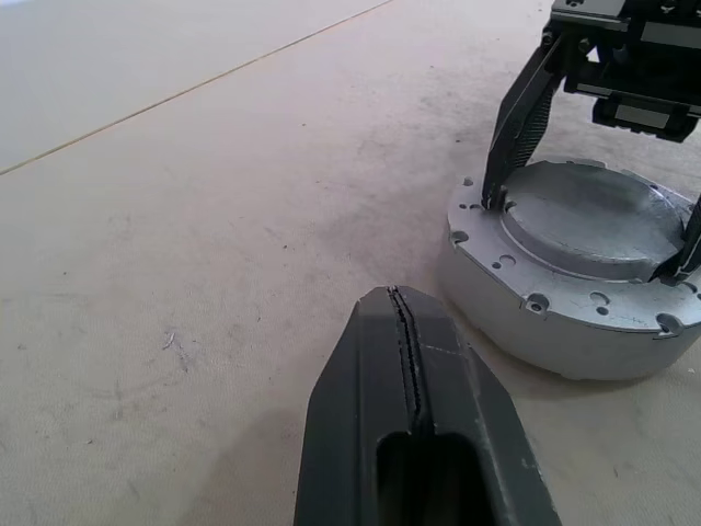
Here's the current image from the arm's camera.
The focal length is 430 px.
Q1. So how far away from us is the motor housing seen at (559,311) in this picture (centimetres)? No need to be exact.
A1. roughly 13 centimeters

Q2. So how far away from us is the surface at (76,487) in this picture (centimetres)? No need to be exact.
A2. roughly 12 centimeters

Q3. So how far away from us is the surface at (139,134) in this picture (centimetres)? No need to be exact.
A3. roughly 26 centimeters

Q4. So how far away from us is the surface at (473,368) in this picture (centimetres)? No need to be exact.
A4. roughly 7 centimeters

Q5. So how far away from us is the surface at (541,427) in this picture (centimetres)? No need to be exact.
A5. roughly 13 centimeters

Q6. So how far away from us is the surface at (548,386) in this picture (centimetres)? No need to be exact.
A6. roughly 14 centimeters

